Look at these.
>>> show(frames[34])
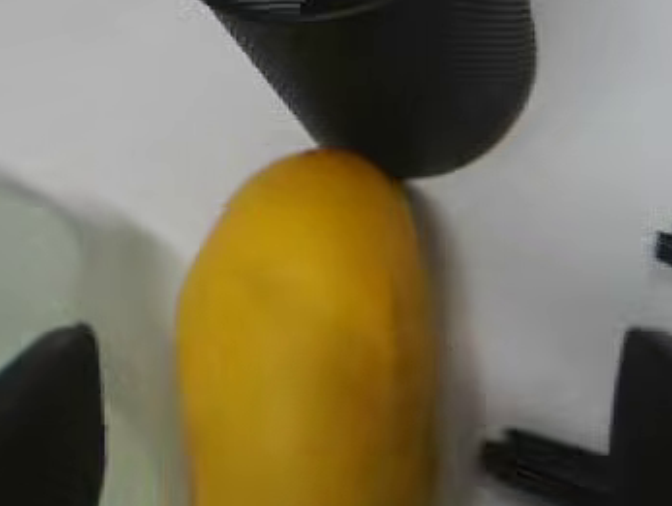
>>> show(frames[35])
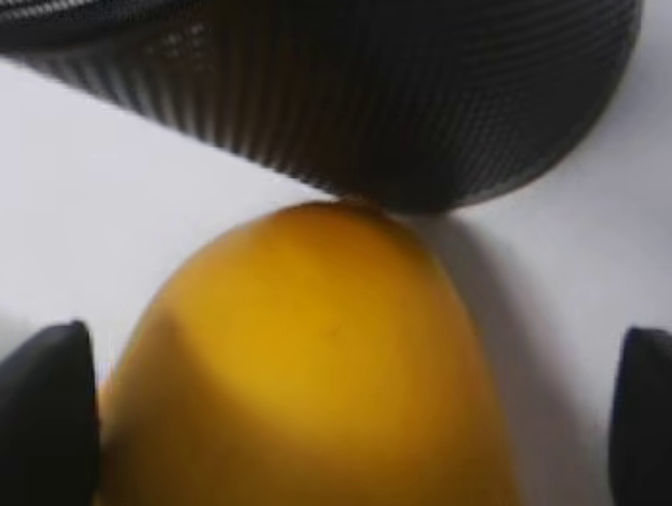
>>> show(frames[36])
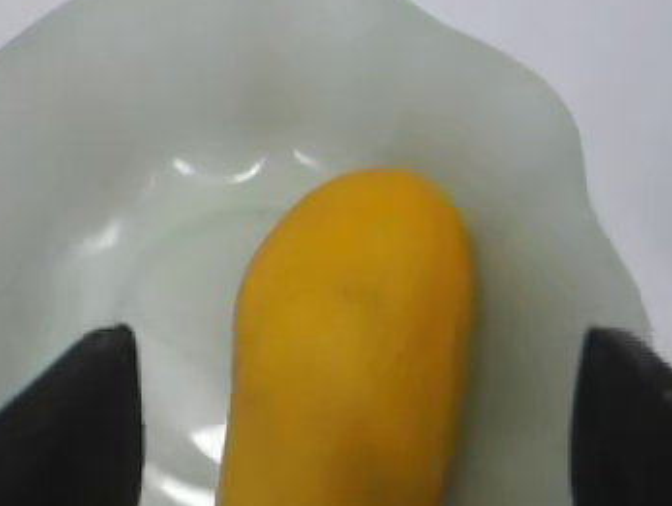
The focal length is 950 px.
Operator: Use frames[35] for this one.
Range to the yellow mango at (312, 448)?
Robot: 4.3 inches
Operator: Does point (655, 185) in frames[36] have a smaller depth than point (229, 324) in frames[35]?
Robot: No
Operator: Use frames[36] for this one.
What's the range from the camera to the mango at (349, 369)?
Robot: 9.5 inches
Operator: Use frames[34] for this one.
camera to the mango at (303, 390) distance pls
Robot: 8.4 inches
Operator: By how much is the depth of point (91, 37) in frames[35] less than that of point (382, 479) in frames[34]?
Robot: 5.5 inches
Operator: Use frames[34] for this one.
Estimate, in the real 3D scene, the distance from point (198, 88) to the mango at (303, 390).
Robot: 5.2 inches
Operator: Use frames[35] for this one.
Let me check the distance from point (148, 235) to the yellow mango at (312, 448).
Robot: 3.4 inches
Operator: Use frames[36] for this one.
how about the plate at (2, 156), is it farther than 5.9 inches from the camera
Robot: Yes
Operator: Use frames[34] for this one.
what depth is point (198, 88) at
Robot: 12.1 inches
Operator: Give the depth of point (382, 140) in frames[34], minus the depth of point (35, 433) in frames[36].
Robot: 6.4 inches
